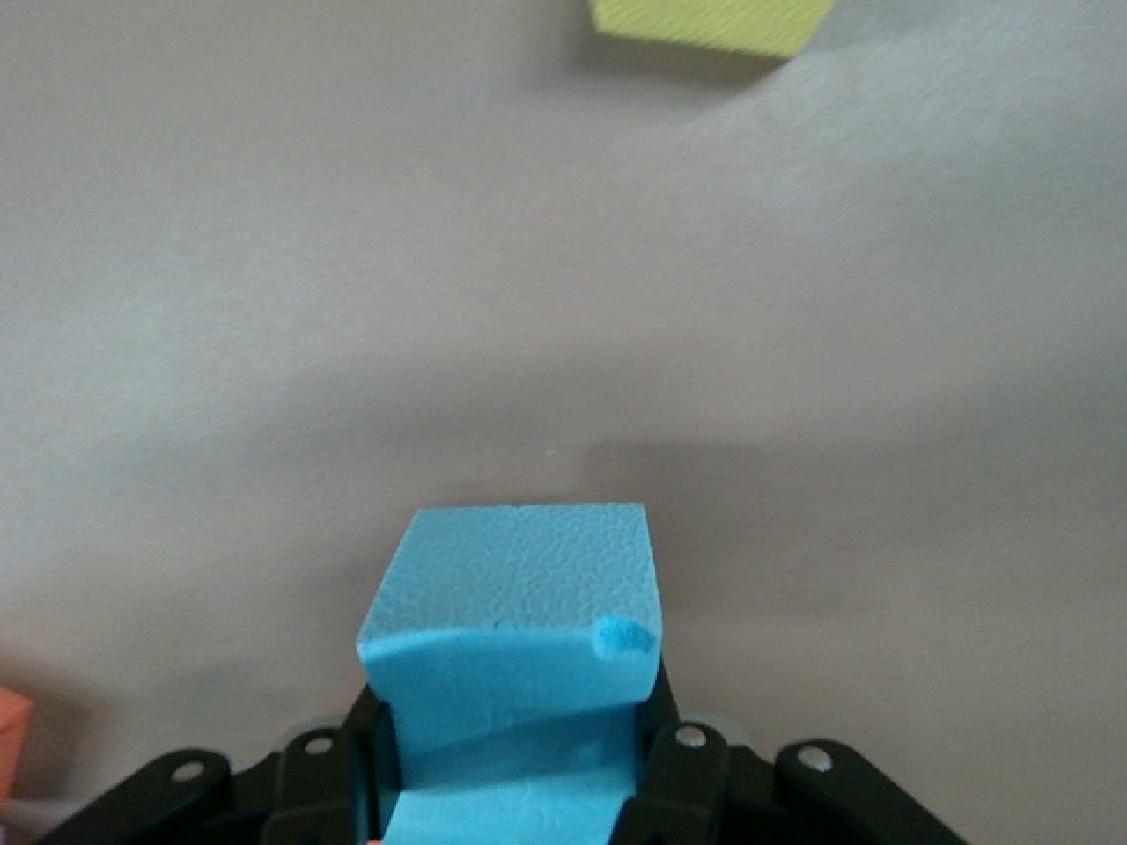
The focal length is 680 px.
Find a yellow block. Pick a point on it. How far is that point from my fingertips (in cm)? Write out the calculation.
Where the fingertips would meet: pixel (522, 673), depth ≈ 16.4 cm
Yellow block: pixel (772, 27), depth ≈ 17.8 cm
Forward = object depth − fingertip depth = 17.8 − 16.4 = 1.4 cm
Right of the fingertips ≈ 6.5 cm
Down from the fingertips ≈ -16.5 cm
Straight-line distance = √(forward² + right² + down²) = √(1.4² + 6.5² + (-16.5)²) = 17.8 cm
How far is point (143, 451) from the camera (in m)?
0.255
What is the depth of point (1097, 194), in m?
0.199
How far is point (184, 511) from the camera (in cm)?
25.9
